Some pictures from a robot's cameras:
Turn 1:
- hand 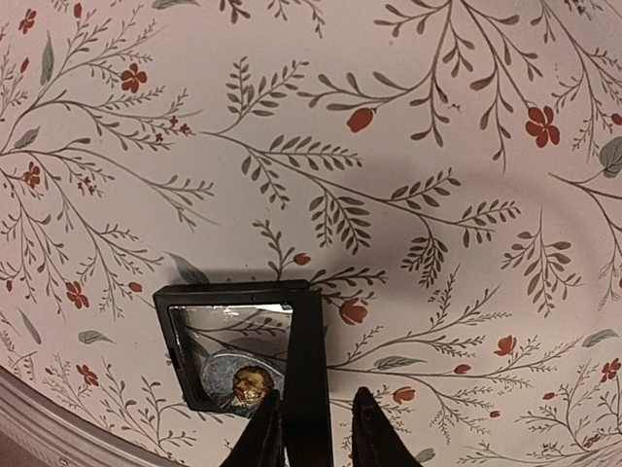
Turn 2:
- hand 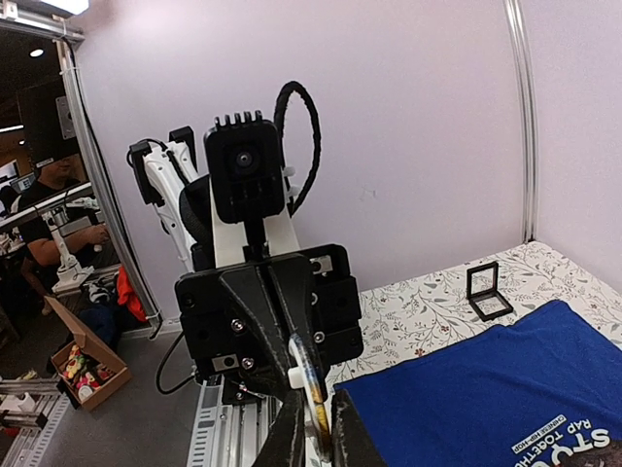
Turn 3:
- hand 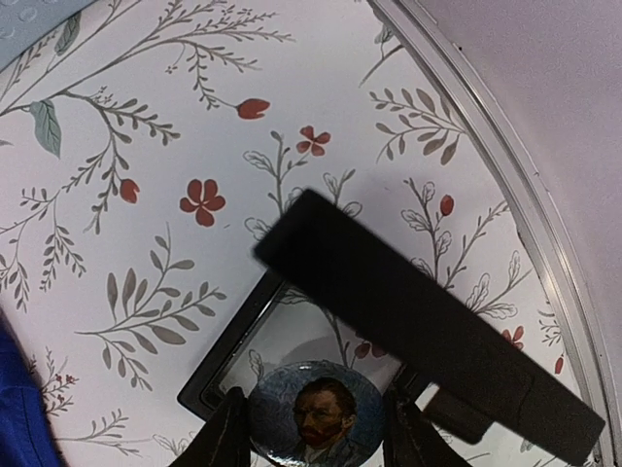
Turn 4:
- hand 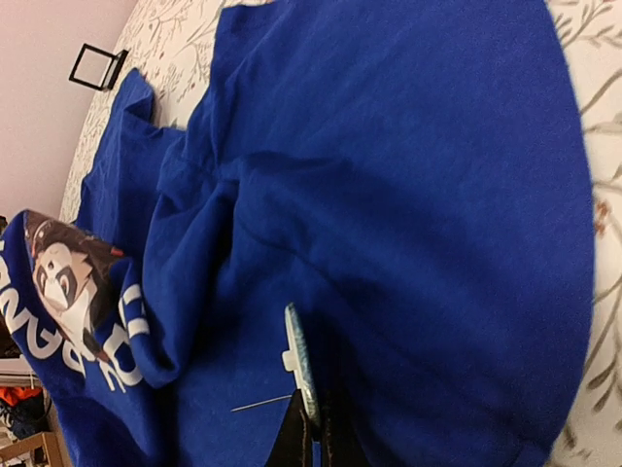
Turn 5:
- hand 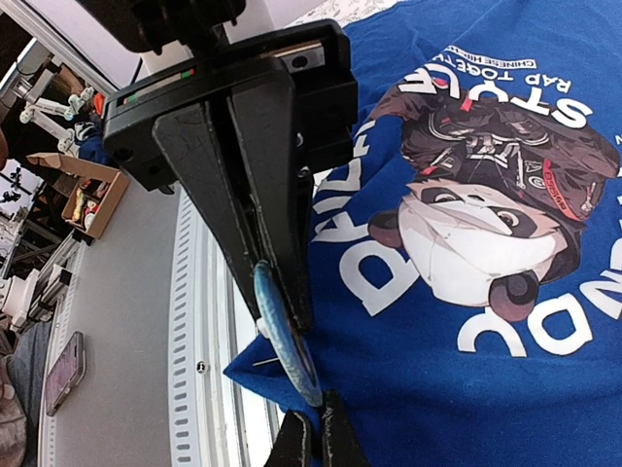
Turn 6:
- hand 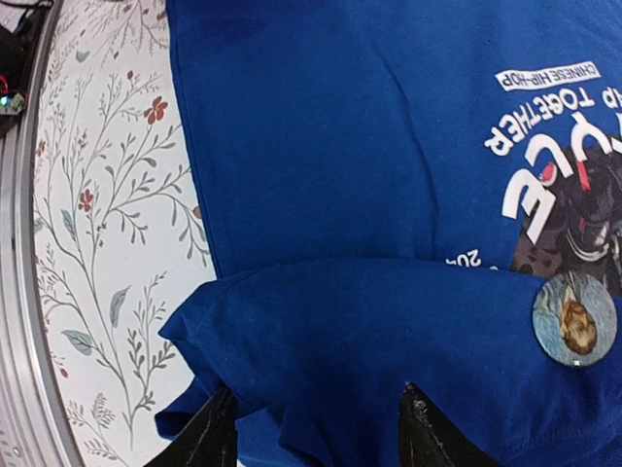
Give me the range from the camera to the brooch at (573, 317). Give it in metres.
Approx. 0.109 meters
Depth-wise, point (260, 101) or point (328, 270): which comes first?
Point (328, 270)
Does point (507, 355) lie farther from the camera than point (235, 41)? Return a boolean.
False
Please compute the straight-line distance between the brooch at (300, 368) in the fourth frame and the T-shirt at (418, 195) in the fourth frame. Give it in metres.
Approx. 0.059 meters
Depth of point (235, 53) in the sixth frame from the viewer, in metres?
Approx. 0.181 meters
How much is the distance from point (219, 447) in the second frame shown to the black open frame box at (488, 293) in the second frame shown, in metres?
Approx. 0.575 meters
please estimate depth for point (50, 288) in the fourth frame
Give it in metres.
Approx. 0.145 meters
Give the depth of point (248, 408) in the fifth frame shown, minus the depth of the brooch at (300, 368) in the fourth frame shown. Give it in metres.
0.122 meters
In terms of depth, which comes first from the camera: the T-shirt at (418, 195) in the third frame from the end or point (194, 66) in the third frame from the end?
The T-shirt at (418, 195) in the third frame from the end
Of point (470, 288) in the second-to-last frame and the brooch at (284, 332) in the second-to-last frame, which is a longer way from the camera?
Point (470, 288) in the second-to-last frame
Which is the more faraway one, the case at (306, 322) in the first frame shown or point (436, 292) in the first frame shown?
Point (436, 292) in the first frame shown
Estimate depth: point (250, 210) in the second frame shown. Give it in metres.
Approx. 0.163 meters
